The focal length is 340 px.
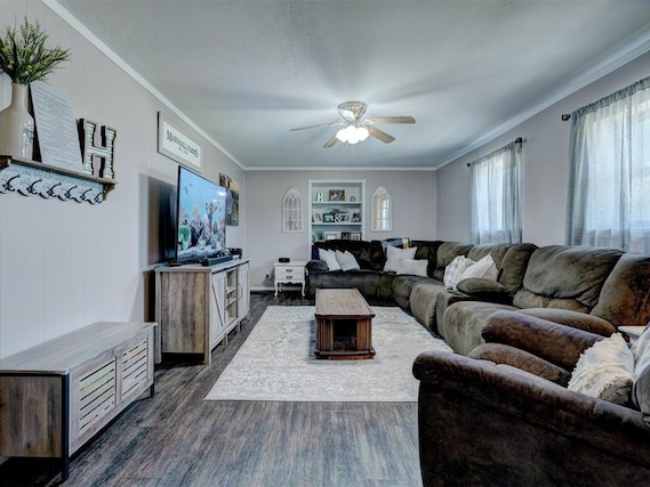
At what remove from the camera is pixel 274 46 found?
2426 millimetres

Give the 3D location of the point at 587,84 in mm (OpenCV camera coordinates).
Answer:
(2263, -1371, 3036)

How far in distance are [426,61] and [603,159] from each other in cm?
165

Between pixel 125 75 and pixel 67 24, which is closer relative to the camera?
pixel 67 24

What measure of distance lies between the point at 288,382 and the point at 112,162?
2.11 m

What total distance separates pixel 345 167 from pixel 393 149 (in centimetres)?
153

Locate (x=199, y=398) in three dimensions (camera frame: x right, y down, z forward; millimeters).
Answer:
(-901, 1109, 2427)

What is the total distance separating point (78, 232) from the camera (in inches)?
85.0

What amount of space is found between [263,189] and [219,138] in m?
2.28

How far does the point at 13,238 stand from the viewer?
1.69 m

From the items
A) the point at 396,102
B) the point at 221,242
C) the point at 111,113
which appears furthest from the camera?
the point at 221,242

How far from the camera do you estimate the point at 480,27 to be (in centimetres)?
225

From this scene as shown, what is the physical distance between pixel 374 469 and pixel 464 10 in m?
2.60

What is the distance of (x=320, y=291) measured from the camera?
426 centimetres

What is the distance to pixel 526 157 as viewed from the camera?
3.97m

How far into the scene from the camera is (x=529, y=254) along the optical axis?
11.8ft

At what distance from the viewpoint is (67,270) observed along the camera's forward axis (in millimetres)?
2073

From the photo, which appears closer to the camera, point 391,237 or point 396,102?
point 396,102

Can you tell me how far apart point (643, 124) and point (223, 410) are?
11.5 feet

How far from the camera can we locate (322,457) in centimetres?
179

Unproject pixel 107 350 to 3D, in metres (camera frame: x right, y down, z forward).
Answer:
(-1.17, 0.58, 1.82)

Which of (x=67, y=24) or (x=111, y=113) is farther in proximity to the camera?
(x=111, y=113)

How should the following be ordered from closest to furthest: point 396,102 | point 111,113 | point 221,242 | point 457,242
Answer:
1. point 111,113
2. point 396,102
3. point 221,242
4. point 457,242
